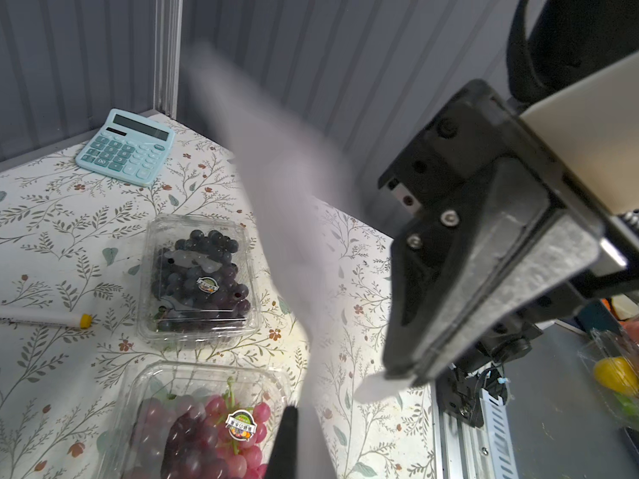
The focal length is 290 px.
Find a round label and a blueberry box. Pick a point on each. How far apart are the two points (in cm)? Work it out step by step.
Round label: pixel (241, 424), depth ≈ 23.4 cm
Blueberry box: pixel (199, 298), depth ≈ 32.7 cm
Difference in the image plane ≈ 10.7 cm
Depth difference = 32.7 - 23.4 = 9.3 cm
Total distance = √(difference in the image plane² + depth difference²) = √(10.7² + 9.3²) = 14.2 cm
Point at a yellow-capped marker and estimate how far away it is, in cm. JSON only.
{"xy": [19, 314], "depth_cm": 29.8}
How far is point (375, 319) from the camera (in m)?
0.494
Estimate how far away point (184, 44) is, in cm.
65.3
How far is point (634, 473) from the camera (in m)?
0.470
